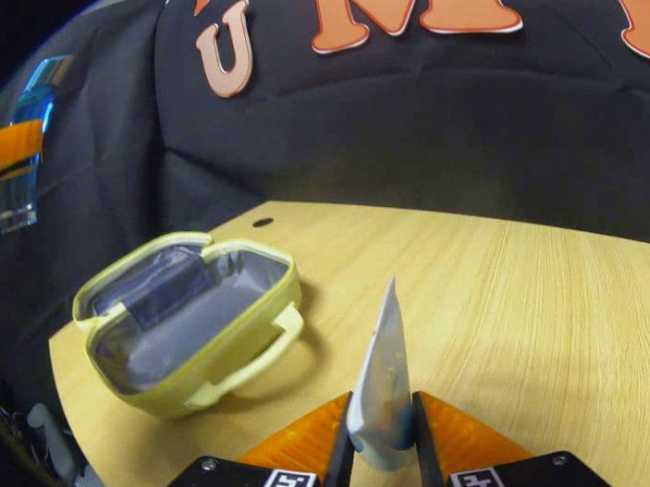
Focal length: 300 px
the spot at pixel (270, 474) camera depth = 6.1 centimeters
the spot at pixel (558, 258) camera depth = 32.8 centimeters
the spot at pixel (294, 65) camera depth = 48.4 centimeters
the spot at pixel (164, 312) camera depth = 38.5 centimeters
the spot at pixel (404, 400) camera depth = 11.5 centimeters
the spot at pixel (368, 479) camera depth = 15.2 centimeters
